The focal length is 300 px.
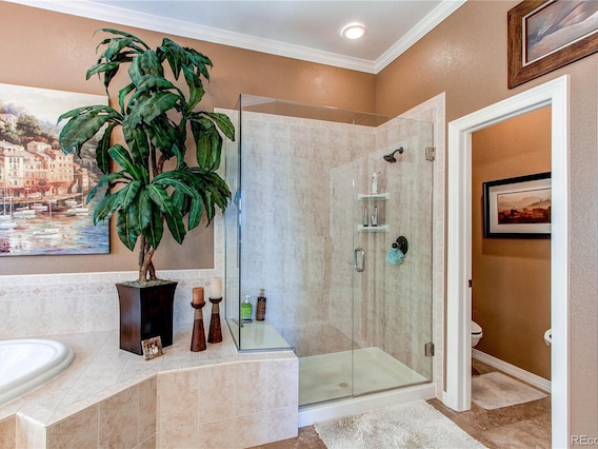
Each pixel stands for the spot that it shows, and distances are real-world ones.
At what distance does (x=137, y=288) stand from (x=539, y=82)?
258 centimetres

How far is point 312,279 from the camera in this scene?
8.97ft

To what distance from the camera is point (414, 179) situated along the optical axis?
2.56m

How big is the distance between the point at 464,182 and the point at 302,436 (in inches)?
78.4

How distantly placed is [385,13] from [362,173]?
1221 millimetres

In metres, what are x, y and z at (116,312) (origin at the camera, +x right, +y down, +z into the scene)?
(-1.38, 0.66, 2.29)

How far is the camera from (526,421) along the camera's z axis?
201 cm

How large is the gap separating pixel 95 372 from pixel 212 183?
4.18 ft

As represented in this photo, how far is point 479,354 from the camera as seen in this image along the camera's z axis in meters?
3.06

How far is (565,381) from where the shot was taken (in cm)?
146

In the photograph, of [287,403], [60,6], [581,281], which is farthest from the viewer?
[60,6]

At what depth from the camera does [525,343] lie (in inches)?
104

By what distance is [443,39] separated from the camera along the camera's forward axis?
2248 mm

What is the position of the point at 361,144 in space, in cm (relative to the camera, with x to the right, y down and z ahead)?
(57, -72, 274)

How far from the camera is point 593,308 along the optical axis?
4.55 feet

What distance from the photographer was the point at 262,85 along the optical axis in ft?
8.84

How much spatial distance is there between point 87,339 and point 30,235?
2.72 ft

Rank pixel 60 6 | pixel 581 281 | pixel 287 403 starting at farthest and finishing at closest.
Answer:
1. pixel 60 6
2. pixel 287 403
3. pixel 581 281

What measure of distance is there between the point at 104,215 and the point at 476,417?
2725mm

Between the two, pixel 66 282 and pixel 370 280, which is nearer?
pixel 66 282

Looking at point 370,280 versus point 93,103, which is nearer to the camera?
point 93,103

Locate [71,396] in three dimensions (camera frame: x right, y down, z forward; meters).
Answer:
(-1.06, 0.80, 1.42)
